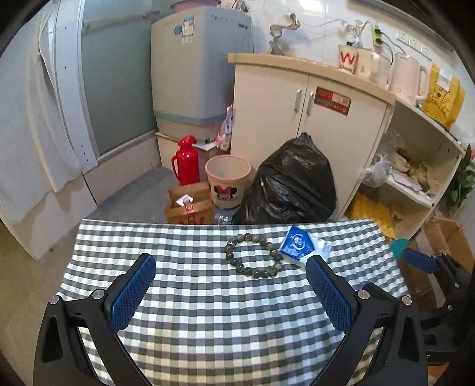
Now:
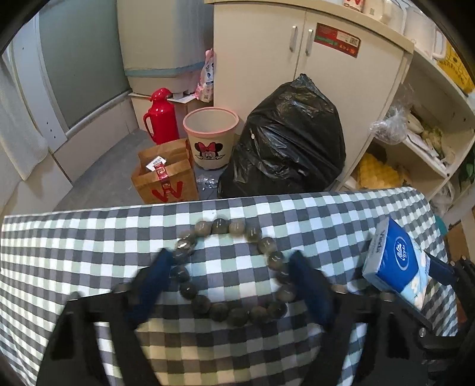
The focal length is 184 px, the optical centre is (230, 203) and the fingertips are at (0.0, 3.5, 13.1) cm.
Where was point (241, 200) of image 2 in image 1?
[257, 226]
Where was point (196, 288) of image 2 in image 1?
[237, 262]
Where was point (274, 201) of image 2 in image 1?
[273, 226]
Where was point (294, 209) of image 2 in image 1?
[282, 230]
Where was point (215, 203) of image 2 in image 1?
[244, 226]
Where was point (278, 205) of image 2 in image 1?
[275, 229]
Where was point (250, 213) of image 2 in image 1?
[261, 232]
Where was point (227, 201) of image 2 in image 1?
[250, 226]
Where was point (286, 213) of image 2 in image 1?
[279, 232]
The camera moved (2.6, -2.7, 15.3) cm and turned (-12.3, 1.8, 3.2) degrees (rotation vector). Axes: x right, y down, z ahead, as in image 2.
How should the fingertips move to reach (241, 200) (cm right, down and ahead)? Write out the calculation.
Match in image 1: (257, 226)
Lens distortion: small
Corrected for the turn = (257, 226) rotated by (12.3, -1.8, -3.2) degrees = (251, 185)
Parallax in y = 185 − 200 = -15 px
Pixels from centre = 185 − 203 = -18 px
Depth = (focal length × move down − pixels from centre × move ahead) / parallax = (184 × (-2.7) − (-18) × 15.3) / (-15) = (-496.8 − (-275.4)) / (-15) = -221.4 / (-15) = 14.8 cm
Right of the camera = (x − centre x) × depth / focal length = (241 − 230) × 14.8 / 184 = 0.9 cm
Down from the camera = (y − centre y) × depth / focal length = (200 − 203) × 14.8 / 184 = -0.2 cm
Offset = (right, down, depth) − fingertips = (0.9, -0.2, 14.8) − (0.0, 3.5, 13.1) = (0.9, -3.7, 1.7) cm
Between the fingers? no
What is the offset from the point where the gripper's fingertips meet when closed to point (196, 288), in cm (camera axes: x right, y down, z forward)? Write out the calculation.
Match in image 1: (237, 262)
Lens distortion: small
Corrected for the turn = (237, 262) rotated by (12.3, -1.8, -3.2) degrees = (233, 220)
Parallax in y = 220 − 288 = -68 px
Pixels from centre = 220 − 203 = 17 px
Depth = (focal length × move down − pixels from centre × move ahead) / parallax = (184 × (-2.7) − 17 × 15.3) / (-68) = (-496.8 − 260.1) / (-68) = -756.9 / (-68) = 11.1 cm
Right of the camera ≈ -2.3 cm
Down from the camera ≈ 5.6 cm
Offset = (right, down, depth) − fingertips = (-2.3, 5.6, 11.1) − (0.0, 3.5, 13.1) = (-2.3, 2.1, -2.0) cm
Between the fingers? maybe
